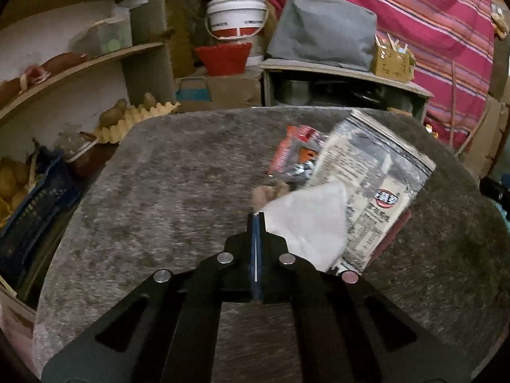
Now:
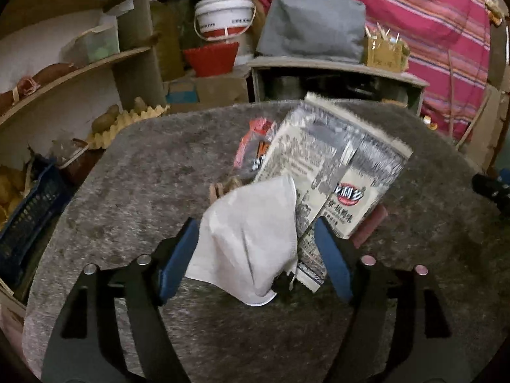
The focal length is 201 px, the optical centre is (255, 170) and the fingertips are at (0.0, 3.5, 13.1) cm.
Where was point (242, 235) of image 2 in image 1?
[297, 235]
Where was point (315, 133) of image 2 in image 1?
[360, 145]
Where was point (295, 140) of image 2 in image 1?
[342, 150]
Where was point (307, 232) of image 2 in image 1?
[349, 230]
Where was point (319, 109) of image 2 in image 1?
[364, 124]
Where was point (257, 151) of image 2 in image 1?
[298, 157]
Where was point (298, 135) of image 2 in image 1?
[345, 146]
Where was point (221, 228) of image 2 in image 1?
[276, 229]
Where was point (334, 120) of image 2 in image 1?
[376, 134]
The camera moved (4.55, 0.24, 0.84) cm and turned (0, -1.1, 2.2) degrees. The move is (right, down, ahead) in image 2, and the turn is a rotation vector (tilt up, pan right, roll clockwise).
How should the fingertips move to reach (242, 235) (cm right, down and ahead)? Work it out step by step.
Match in image 1: (297, 235)
Lens distortion: small
Corrected for the turn = (297, 235) rotated by (0, 1.1, -2.2) degrees = (304, 234)
Parallax in x = 304 - 242 = 62 px
Pixels from centre = 304 - 255 = 49 px
Depth = (focal length · move right - pixels from centre · move ahead) / parallax = (201 · 4.55 - 49 · 0.84) / 62 = (914.55 - 41.16) / 62 = 873.39 / 62 = 14.1 cm
Right of the camera ≈ -0.9 cm
Down from the camera ≈ 4.8 cm
From the fingertips = (right, down, depth) - fingertips = (-0.9, 4.8, 14.1) - (0.0, 3.5, 13.1) = (-0.9, 1.3, 1.0) cm
Between the fingers? maybe
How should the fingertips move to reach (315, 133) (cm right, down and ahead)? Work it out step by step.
Match in image 1: (360, 145)
Lens distortion: too large to triangulate
Depth ≈ 14.1 cm
Right of the camera ≈ 4.4 cm
Down from the camera ≈ -2.7 cm
From the fingertips = (right, down, depth) - fingertips = (4.4, -2.7, 14.1) - (0.0, 3.5, 13.1) = (4.4, -6.2, 1.0) cm
Between the fingers? no
